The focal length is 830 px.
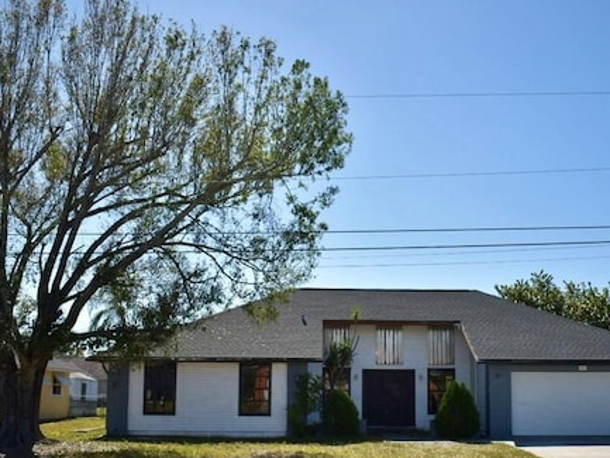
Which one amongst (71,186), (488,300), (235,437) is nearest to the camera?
(71,186)

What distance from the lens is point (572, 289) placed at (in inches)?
2105

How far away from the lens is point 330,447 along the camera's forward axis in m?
22.2

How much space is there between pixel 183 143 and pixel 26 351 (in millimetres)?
6026

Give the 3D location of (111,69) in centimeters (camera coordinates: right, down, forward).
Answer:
(-411, -339, 1796)

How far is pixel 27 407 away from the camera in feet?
63.6

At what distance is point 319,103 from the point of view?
19.0 m

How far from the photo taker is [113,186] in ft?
62.8

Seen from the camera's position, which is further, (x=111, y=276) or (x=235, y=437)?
(x=235, y=437)

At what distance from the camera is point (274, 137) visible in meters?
19.1

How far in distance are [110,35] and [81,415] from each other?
104 feet

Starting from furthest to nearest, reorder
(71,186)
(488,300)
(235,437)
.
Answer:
(488,300), (235,437), (71,186)

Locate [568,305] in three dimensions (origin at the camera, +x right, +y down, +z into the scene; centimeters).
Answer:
(1635, 472, 5130)

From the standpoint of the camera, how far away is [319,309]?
102ft

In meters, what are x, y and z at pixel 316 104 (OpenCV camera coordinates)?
(0.26, -2.81, 18.97)

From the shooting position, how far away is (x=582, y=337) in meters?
28.8

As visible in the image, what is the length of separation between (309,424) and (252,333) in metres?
3.92

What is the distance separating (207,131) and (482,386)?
13.5 meters

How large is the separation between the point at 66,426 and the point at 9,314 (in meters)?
16.4

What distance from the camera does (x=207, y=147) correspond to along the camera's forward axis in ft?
61.8

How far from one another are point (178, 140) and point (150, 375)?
10.8 m

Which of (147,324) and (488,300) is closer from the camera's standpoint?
(147,324)

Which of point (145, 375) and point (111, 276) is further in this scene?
point (145, 375)
